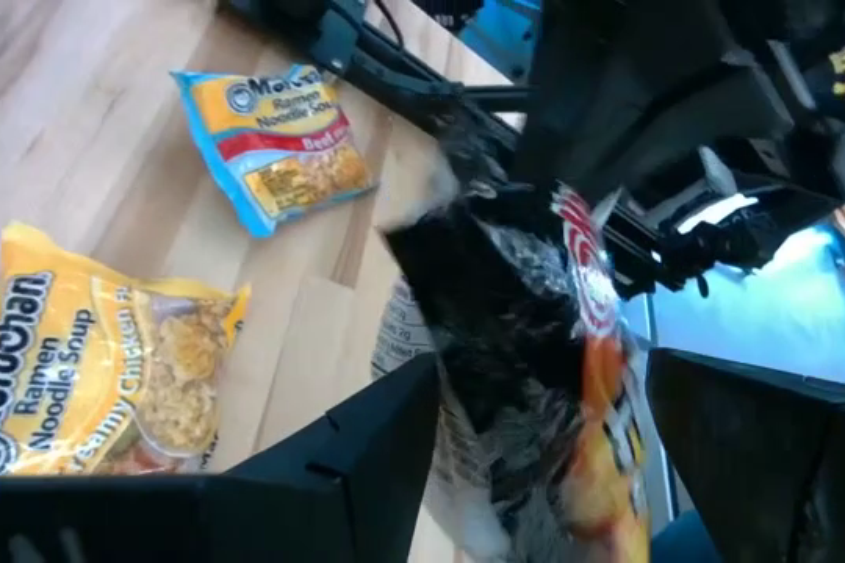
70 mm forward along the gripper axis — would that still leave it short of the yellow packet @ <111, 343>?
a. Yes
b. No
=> a
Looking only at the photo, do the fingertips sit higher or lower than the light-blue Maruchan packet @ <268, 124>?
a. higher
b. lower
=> b
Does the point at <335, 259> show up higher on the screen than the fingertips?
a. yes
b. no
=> a
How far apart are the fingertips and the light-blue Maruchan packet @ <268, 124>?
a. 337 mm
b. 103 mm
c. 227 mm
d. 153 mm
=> a
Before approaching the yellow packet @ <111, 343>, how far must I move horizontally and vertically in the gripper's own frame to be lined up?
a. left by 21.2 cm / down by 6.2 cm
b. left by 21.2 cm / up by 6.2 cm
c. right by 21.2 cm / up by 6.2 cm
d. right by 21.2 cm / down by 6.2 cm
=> a
